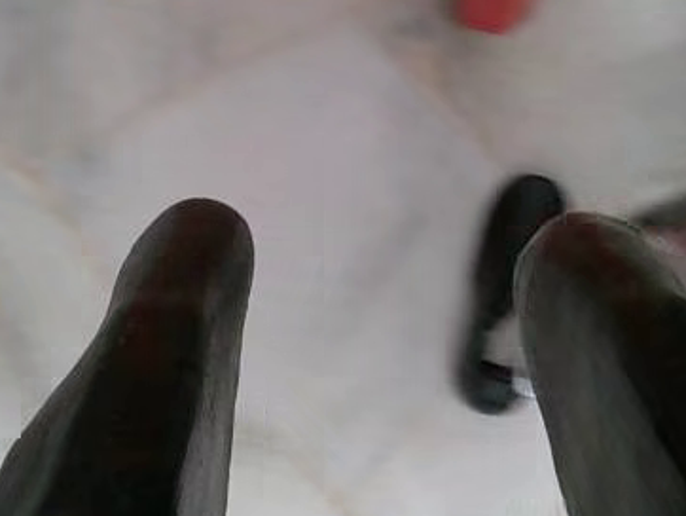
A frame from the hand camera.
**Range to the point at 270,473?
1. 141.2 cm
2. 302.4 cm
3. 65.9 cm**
3

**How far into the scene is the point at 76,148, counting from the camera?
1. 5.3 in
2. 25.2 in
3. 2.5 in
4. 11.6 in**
2

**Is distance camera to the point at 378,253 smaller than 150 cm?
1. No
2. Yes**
2

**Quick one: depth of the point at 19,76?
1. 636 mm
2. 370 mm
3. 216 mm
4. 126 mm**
1

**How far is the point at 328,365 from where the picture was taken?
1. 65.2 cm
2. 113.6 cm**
1

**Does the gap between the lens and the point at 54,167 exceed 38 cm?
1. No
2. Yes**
2

